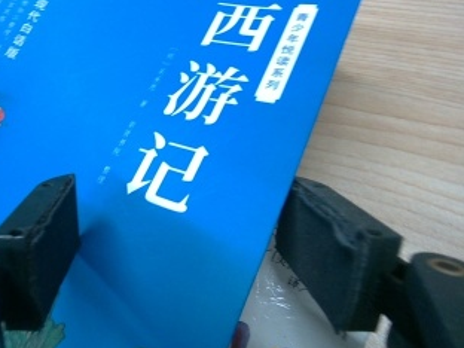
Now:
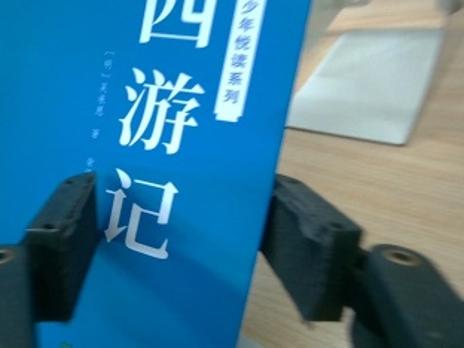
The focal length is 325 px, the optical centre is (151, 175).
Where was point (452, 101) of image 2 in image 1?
out of view
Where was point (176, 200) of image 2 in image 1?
moved
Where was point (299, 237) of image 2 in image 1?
on the gripper
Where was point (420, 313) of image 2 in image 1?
on the gripper
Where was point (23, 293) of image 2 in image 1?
on the gripper
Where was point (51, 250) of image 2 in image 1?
on the gripper
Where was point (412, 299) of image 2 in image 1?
on the gripper
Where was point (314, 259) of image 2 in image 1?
on the gripper
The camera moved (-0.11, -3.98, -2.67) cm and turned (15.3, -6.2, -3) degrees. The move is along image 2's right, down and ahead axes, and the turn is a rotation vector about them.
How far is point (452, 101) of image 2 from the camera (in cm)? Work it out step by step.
Same point in image 1: out of view, so can't triangulate
Depth: about 20.1 cm
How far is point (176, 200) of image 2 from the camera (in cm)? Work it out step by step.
Same point in image 1: it moved, so can't triangulate
Depth: about 9.2 cm
